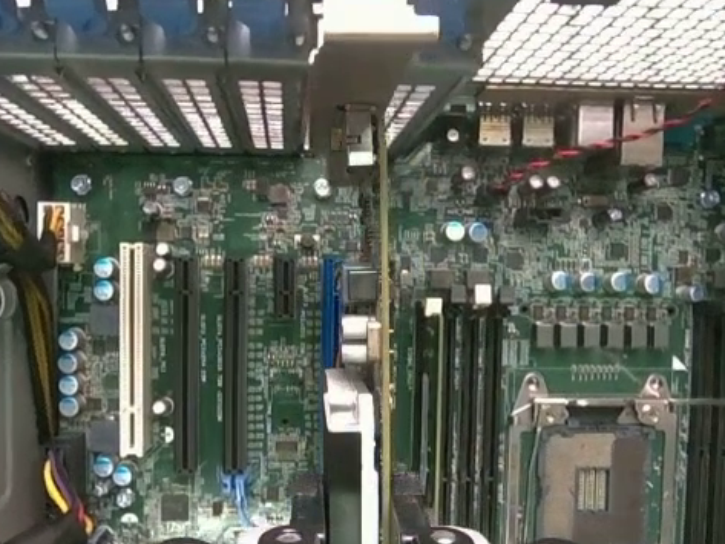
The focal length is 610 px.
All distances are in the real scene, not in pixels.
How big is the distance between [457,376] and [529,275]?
0.176ft

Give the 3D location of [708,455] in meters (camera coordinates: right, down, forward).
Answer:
(0.154, 0.082, 0.274)

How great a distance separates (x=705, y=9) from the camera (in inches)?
6.59

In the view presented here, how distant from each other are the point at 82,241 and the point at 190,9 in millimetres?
134

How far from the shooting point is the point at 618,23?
17.4 cm

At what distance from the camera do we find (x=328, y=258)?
0.256 m

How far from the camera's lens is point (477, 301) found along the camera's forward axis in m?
0.245

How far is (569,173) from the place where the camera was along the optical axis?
26.6 cm

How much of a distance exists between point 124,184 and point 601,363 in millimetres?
219

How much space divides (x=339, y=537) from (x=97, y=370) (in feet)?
0.519

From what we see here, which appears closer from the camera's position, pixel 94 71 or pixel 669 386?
pixel 94 71

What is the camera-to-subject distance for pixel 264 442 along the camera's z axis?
251mm

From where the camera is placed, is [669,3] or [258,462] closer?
[669,3]

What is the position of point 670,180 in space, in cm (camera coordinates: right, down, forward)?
(13.4, -4.0, 27.5)

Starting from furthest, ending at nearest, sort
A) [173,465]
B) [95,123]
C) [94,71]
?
[173,465] → [95,123] → [94,71]

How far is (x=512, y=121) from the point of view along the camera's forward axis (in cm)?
25.2

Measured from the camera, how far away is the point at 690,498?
27.2cm

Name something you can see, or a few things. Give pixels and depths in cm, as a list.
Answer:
- gpu [354,435]: 13.0 cm
- green motherboard [242,207]: 25.3 cm
- empty processor socket [597,468]: 26.7 cm
